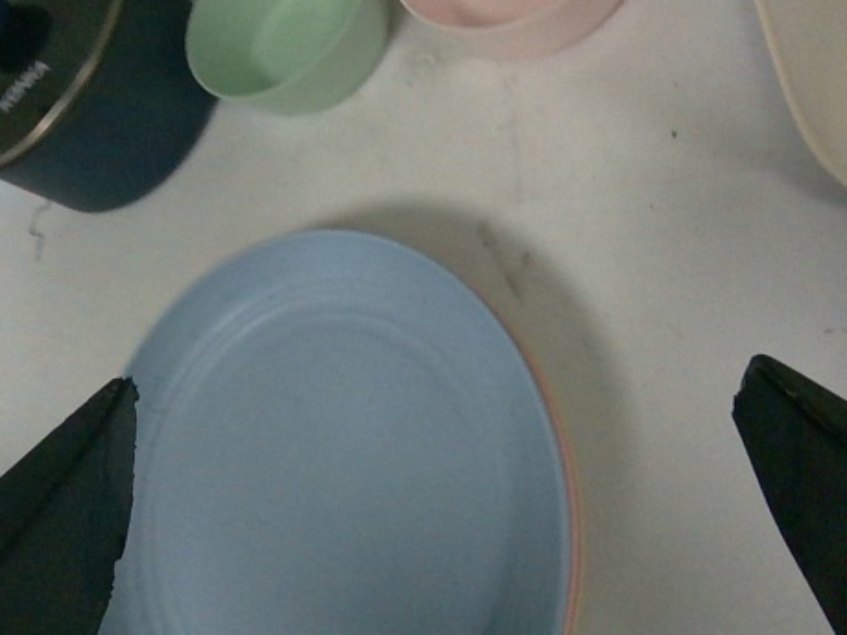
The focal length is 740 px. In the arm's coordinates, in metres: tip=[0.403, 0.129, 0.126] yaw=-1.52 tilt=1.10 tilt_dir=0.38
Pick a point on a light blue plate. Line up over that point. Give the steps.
Light blue plate: pixel (351, 480)
Going straight down, the gripper lands at: (671, 518)
Gap right in the image ≈ -0.121 m
Gap up in the image ≈ 0.019 m
Image right, in the arm's axes = (cos(yaw), sin(yaw)) = (cos(-1.52), sin(-1.52)) = (0.051, -0.999)
Image up, in the arm's axes = (-sin(yaw), cos(yaw)) = (0.999, 0.051)
Move = gap right * image right + gap up * image up = -0.121 * (0.051, -0.999) + 0.019 * (0.999, 0.051) = (0.013, 0.122) m
Goal = tip + move = (0.403, 0.129) + (0.013, 0.122) = (0.416, 0.251) m
Length of the move = sqrt(0.013^2 + 0.122^2) = 0.123 m
Lined up before the move (within 0.02 m)? 0.123 >= 0.02, so no
